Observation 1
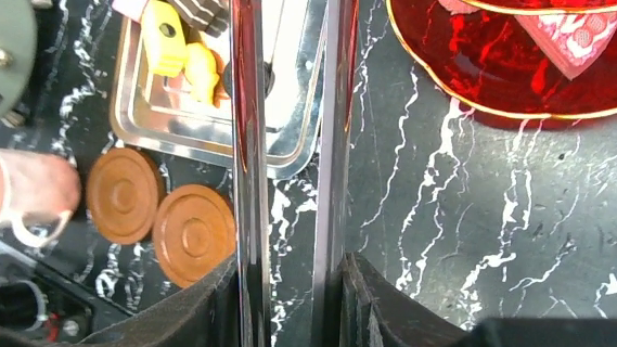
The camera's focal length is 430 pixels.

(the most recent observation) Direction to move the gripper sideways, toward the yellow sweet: left.
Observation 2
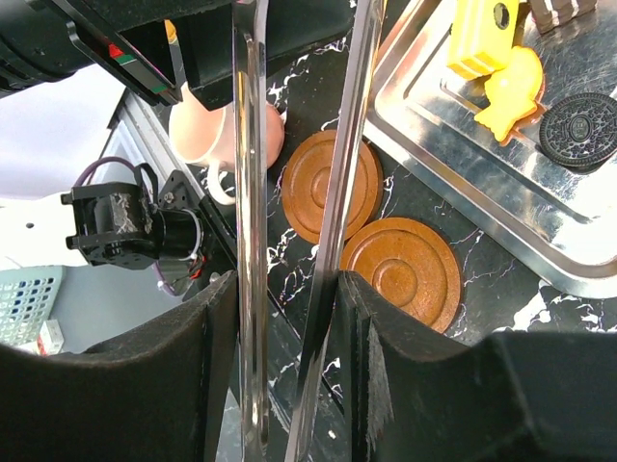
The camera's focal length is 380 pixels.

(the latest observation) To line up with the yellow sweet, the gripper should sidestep right.
